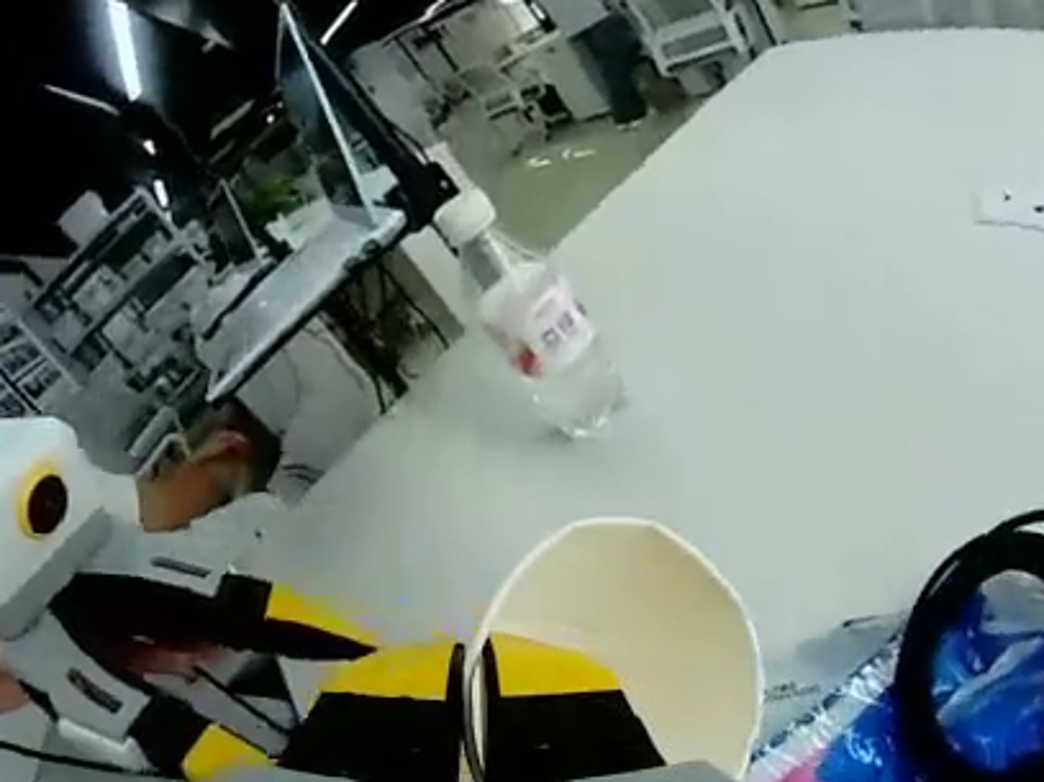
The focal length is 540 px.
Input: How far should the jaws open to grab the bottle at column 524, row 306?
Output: 0.05 meters
